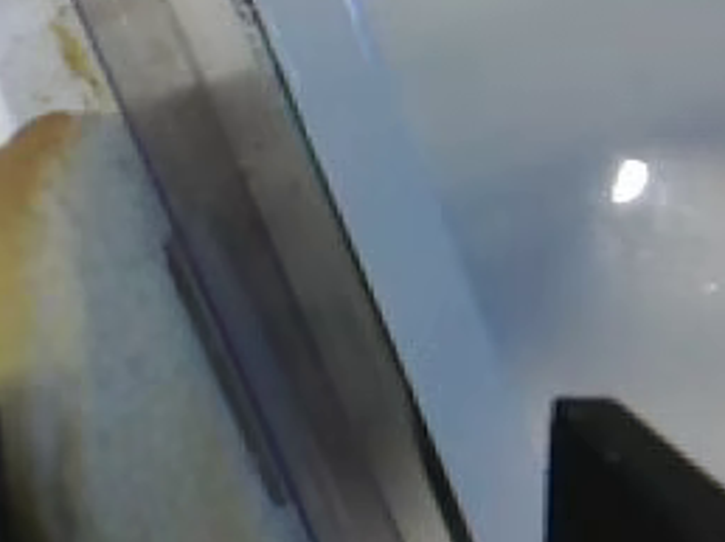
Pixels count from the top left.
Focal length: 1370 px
Operator: Determine whether point (32,150) or point (366,12) is closer to the camera. Tell me briefly.
Robot: Point (32,150) is closest.
Operator: Which one's further back, point (630,394) or point (622,512)? Tell me briefly.
Robot: Point (630,394) is more distant.
Operator: Distance of point (234,329) from the lens? Tell me briefly.
Robot: Around 0.215 metres.
Operator: Along the viewing direction, how far away is point (681,391)? Tell me briefly.
Robot: Estimated at 0.209 metres.
Operator: Say the depth of point (554,226). Tell me briefly.
Robot: About 0.202 metres.
